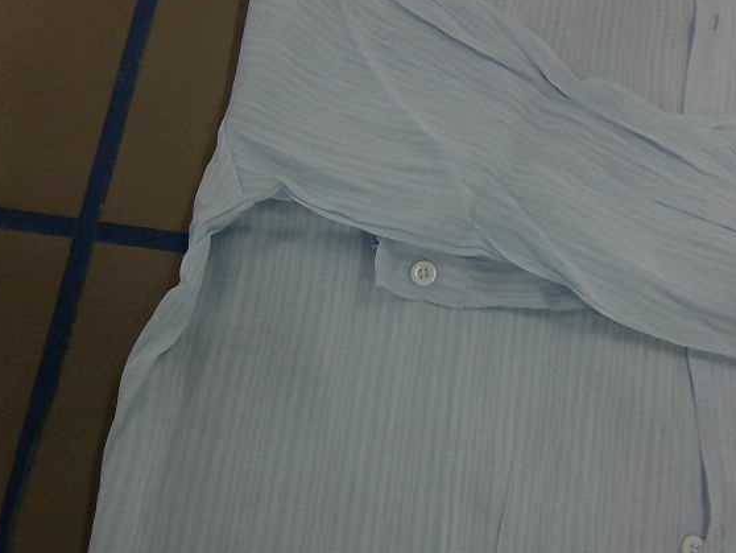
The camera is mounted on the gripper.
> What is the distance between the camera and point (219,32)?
12.7 in.
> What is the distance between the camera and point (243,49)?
12.6 in.
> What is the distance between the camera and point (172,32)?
12.6 in.
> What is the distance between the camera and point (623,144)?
13.0 in.
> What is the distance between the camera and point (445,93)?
13.0 in.
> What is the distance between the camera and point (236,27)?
12.8 in.
